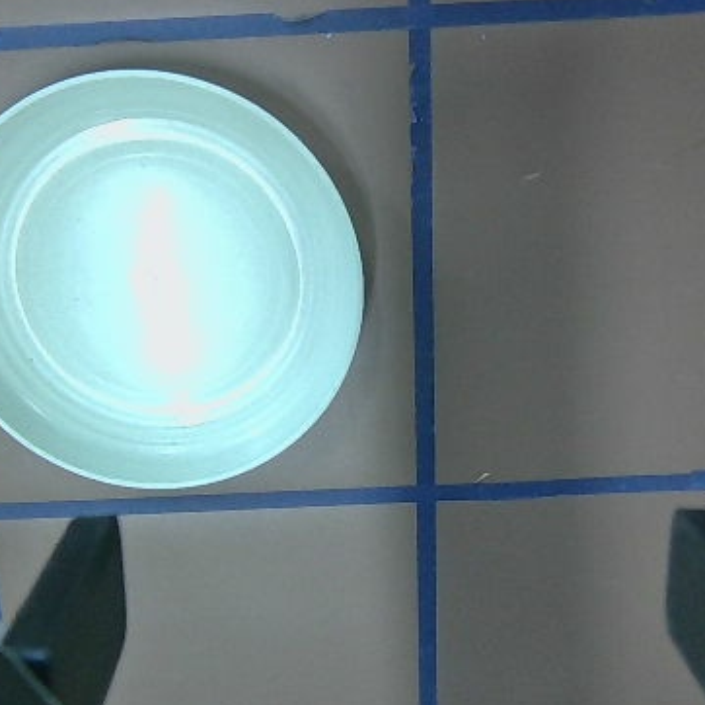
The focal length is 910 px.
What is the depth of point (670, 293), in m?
0.438
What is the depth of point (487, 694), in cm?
51.3
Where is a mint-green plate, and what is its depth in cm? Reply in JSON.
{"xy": [147, 273], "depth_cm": 42.8}
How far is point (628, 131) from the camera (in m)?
0.413
